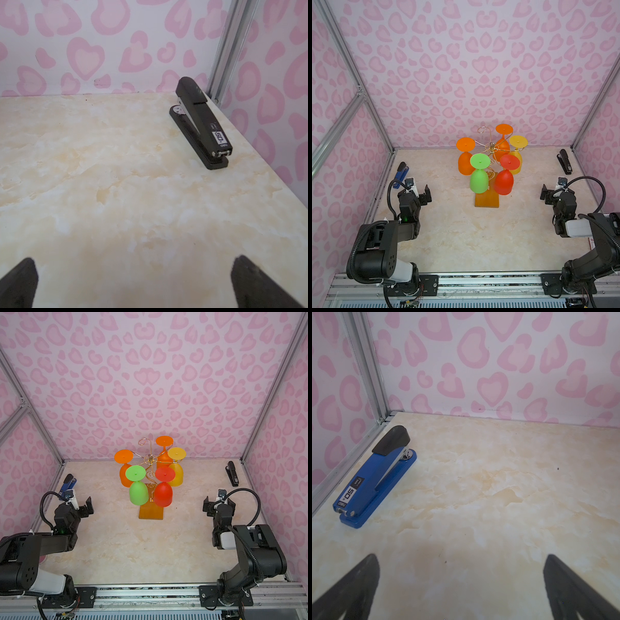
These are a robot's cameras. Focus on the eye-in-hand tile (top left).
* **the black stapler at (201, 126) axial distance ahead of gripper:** 209 mm
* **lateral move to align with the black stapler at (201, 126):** right by 101 mm
